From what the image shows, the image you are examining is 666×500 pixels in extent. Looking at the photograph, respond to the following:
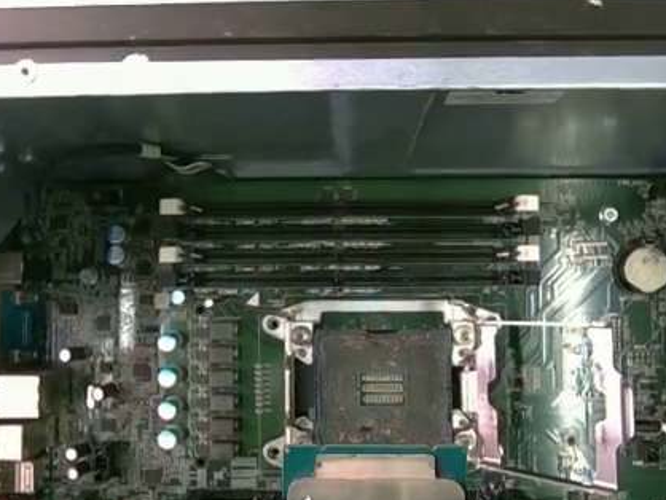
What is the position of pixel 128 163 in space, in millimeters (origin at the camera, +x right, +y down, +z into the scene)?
(-80, -34, 250)

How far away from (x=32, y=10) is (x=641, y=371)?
261 mm

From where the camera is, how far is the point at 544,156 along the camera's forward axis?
24.4cm

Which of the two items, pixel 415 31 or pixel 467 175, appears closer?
pixel 415 31

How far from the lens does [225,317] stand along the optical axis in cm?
27.5

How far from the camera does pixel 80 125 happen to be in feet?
0.65

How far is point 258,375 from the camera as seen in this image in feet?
0.90

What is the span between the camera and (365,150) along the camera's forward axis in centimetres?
23.0

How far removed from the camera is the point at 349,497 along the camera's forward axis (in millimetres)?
147

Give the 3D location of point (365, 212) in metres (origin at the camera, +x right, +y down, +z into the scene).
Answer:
(0.014, -0.016, 0.276)

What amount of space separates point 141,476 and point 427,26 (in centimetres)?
22.9

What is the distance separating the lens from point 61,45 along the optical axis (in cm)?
13.1

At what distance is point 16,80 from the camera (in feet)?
0.43

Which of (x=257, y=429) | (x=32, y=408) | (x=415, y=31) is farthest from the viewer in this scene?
(x=257, y=429)

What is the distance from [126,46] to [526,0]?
81 millimetres

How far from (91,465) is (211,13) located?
0.707ft

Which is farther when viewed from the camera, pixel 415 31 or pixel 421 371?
pixel 421 371

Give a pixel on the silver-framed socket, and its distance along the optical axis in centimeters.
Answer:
(380,386), 27.0 centimeters
